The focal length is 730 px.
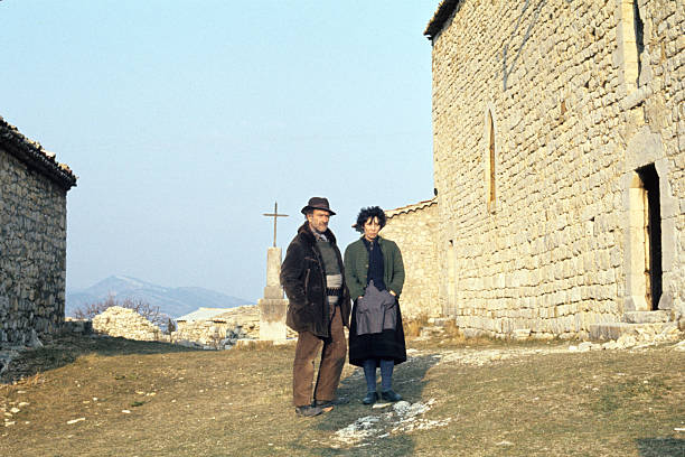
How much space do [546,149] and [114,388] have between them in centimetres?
763

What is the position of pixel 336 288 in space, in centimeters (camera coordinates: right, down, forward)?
(-6, 55, 671)

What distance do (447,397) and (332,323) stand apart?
1.21 metres

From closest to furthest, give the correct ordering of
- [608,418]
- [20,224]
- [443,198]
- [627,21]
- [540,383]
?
[608,418] < [540,383] < [627,21] < [20,224] < [443,198]

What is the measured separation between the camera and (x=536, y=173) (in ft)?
41.0

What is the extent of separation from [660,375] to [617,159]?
4.74m

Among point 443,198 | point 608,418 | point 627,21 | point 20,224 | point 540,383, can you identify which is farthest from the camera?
point 443,198

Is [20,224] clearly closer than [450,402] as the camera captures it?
No

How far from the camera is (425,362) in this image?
902 centimetres

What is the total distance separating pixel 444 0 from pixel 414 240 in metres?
7.29

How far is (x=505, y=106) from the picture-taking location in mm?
14234

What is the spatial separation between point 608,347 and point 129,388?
19.9ft

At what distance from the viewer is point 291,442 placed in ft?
18.2

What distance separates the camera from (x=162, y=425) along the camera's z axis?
735cm

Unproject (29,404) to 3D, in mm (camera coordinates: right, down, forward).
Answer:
(-3736, 2105, 8688)

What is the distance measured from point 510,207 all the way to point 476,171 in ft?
8.33

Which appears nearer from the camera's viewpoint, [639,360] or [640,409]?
[640,409]

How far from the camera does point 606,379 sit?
577cm

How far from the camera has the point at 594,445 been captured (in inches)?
169

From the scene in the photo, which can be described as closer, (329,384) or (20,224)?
(329,384)

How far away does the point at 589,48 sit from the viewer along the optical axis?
10398mm

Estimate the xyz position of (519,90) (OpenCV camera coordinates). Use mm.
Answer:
(3261, -2541, 13375)

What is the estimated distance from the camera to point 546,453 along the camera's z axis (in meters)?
4.30
